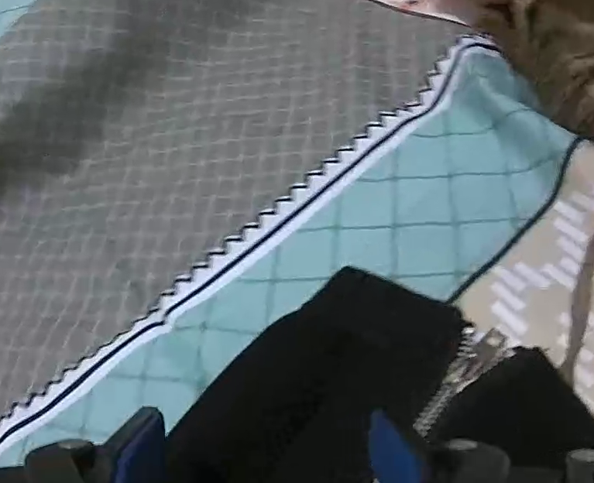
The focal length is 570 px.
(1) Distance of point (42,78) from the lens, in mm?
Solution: Point (42,78) sits about 319 millimeters away.
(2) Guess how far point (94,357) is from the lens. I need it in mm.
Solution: Somewhere near 247 millimeters.
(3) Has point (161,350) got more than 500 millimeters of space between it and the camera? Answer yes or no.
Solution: no
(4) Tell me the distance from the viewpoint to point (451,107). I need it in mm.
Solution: Approximately 265 millimeters.
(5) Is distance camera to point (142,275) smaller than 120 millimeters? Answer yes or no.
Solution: no
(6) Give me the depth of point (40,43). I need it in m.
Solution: Looks like 0.319 meters.
